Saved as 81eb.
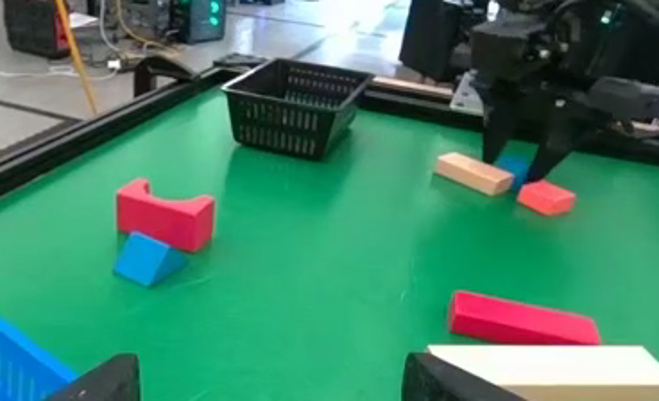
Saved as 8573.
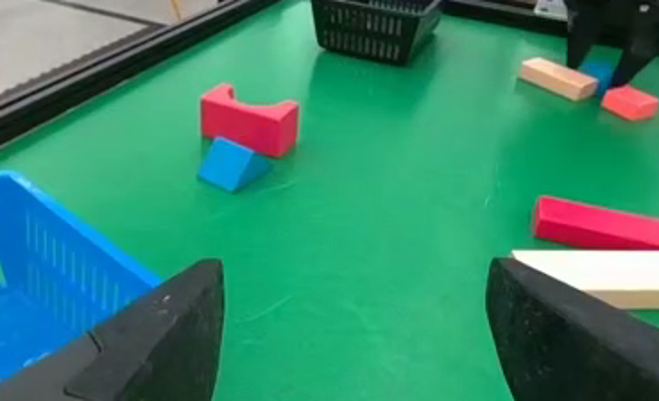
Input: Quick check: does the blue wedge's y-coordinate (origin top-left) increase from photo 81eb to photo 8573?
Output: No
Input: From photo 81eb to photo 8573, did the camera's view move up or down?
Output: Down
